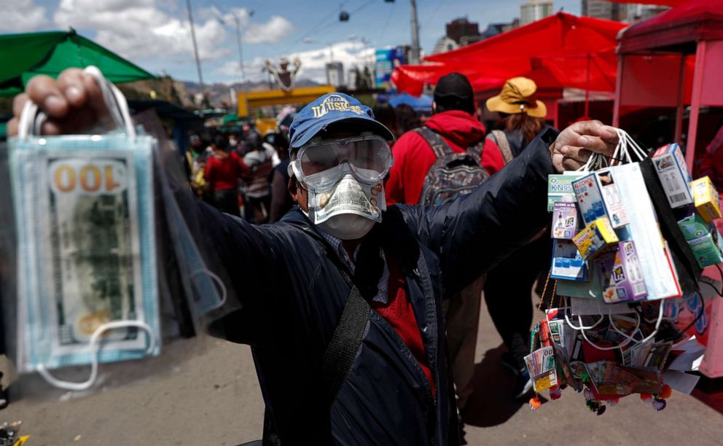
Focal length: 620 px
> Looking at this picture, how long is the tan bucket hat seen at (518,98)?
31 centimeters
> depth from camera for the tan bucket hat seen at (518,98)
339 centimeters
